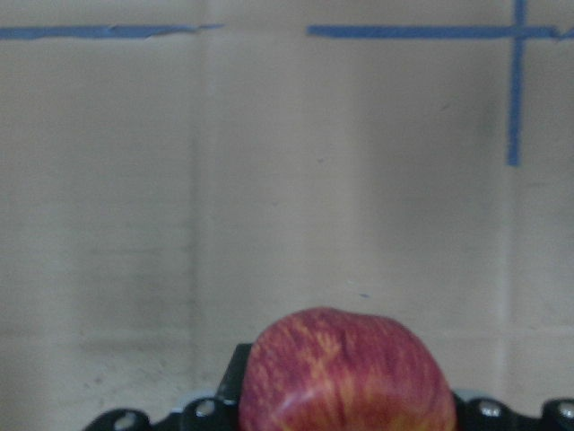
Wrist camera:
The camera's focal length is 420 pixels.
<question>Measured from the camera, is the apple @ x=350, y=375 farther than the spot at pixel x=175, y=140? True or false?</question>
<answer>False.</answer>
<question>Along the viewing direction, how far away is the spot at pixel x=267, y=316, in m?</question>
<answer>The depth is 0.327 meters.</answer>
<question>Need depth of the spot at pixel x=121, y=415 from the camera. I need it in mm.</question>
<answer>I'd say 104 millimeters.</answer>
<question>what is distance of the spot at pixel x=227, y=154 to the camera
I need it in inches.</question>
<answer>Around 12.6 inches.</answer>
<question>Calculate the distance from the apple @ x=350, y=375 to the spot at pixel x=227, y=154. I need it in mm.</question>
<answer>Somewhere around 243 millimeters.</answer>
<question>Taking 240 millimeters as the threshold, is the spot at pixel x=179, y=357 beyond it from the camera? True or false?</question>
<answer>True.</answer>
